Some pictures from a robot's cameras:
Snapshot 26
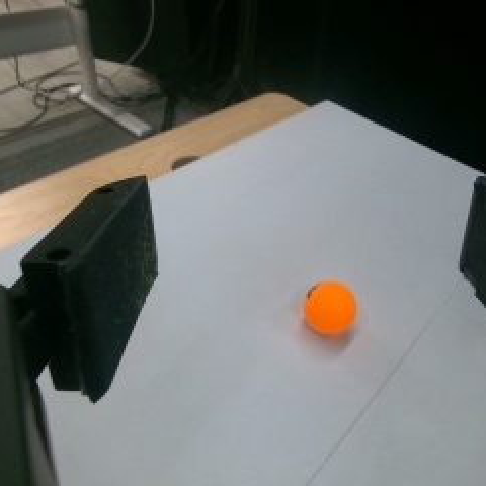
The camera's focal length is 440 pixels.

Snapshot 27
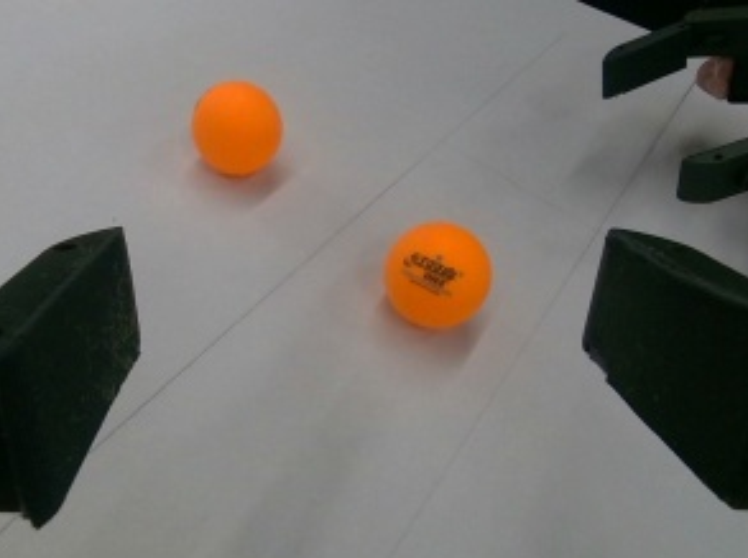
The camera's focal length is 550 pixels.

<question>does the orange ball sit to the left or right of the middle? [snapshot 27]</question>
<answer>left</answer>
